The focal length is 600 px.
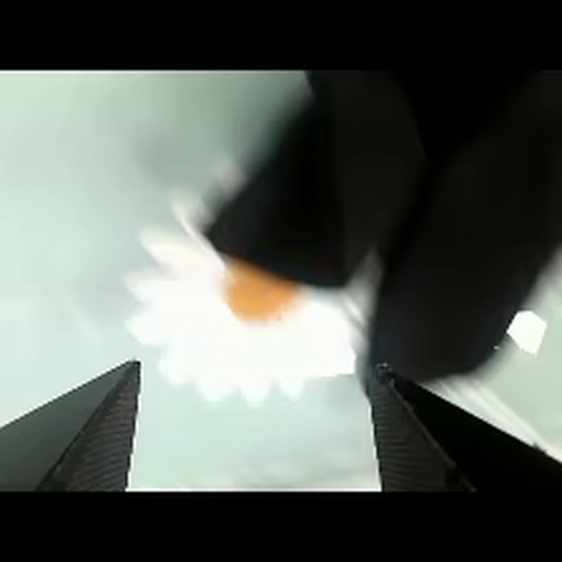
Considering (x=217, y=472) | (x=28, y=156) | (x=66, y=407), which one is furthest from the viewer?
(x=217, y=472)

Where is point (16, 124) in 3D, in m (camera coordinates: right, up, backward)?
(-0.083, 0.056, -0.204)

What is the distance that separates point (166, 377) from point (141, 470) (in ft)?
0.162

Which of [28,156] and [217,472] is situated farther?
[217,472]

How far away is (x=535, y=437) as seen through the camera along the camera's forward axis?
36.8cm

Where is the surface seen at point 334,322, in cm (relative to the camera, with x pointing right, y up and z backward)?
(3.4, -1.5, -28.1)

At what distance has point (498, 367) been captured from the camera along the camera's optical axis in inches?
13.02

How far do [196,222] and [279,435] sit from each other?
0.120m

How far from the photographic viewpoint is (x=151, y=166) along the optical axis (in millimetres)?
225

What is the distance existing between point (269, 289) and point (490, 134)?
11.9cm

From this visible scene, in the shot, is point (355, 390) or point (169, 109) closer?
point (169, 109)

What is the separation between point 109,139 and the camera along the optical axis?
21.6 cm

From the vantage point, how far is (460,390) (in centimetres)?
32.7

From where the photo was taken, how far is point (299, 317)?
27.3cm

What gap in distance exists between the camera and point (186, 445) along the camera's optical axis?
0.927 feet

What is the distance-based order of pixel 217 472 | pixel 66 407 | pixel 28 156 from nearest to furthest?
1. pixel 66 407
2. pixel 28 156
3. pixel 217 472

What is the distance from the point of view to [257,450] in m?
0.297

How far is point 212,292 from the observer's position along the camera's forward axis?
254 millimetres

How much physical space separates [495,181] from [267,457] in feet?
0.563

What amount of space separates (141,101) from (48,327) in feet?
0.309

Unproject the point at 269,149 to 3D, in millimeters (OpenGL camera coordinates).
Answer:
(3, 55, -236)

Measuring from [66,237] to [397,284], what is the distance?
150 mm
